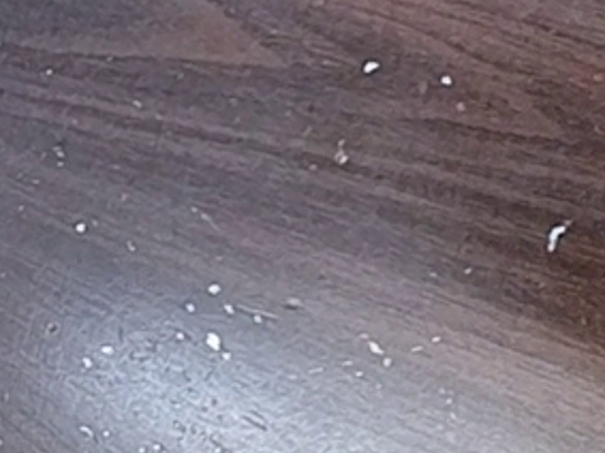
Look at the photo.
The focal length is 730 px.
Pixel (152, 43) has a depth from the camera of 22.3 cm.
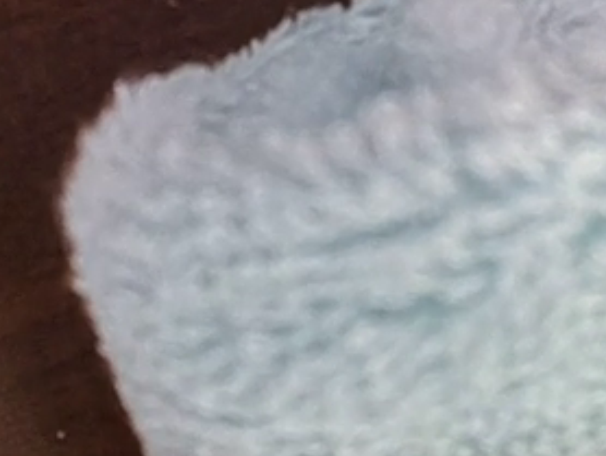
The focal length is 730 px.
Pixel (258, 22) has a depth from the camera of 9.7 cm.
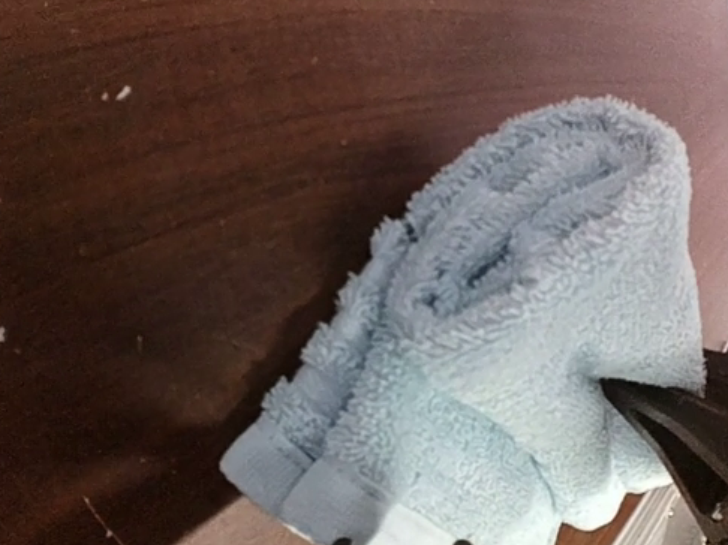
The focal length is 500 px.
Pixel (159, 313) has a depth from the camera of 9.0 cm.
